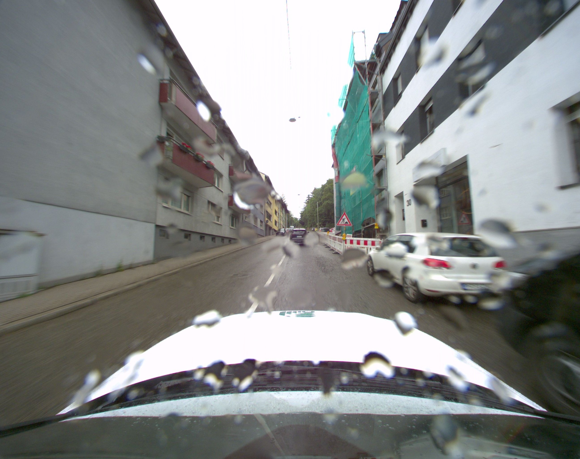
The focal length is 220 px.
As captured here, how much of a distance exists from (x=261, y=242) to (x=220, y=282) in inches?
772

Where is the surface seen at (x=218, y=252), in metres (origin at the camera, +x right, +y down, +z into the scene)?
(-4.98, 1.57, 14.36)

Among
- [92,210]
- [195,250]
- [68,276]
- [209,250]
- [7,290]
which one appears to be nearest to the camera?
[7,290]

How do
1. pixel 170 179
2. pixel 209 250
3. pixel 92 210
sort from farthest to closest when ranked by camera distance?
1. pixel 209 250
2. pixel 170 179
3. pixel 92 210

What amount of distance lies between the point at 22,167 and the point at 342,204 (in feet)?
69.6

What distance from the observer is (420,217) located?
1002 cm

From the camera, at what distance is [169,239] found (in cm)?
1099

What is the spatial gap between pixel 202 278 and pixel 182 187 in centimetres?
724

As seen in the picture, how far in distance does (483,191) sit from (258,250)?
13.2 meters

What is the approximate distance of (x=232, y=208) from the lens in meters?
20.9

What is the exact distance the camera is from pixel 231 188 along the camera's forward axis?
21.4 meters

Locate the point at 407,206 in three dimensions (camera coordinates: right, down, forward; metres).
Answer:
(5.60, -1.07, 10.72)

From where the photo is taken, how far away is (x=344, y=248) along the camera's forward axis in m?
16.7

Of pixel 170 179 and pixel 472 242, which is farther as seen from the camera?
pixel 170 179

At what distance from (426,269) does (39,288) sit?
8.81 metres

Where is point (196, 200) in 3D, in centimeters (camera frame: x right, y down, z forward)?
(-617, -175, 1372)

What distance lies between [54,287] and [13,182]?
105 inches

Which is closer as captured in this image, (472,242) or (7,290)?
(472,242)

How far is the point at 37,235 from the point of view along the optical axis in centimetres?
512

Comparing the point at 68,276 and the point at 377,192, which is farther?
the point at 377,192

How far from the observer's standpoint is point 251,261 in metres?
10.7

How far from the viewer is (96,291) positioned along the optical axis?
5.51 m

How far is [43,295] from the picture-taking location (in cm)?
513
